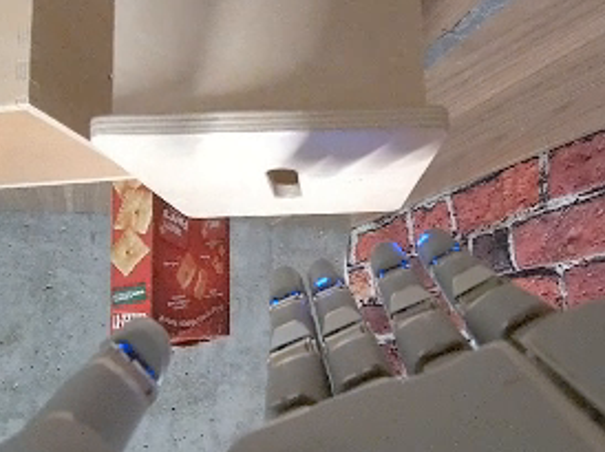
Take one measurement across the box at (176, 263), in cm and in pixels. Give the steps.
Real size: about 12.4 cm
Endpoints: (111, 263), (228, 263)
Apparent size = 228 - 111 = 117 px
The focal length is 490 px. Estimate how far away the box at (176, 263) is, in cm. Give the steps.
Distance from the camera = focal length * real size / apparent size = 490 * 12.4 / 117 = 51.9 cm
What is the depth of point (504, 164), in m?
0.626
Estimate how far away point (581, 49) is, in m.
0.367
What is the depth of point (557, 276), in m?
0.581
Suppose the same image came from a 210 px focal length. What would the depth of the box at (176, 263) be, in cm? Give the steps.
Distance from the camera = focal length * real size / apparent size = 210 * 12.4 / 117 = 22.3 cm
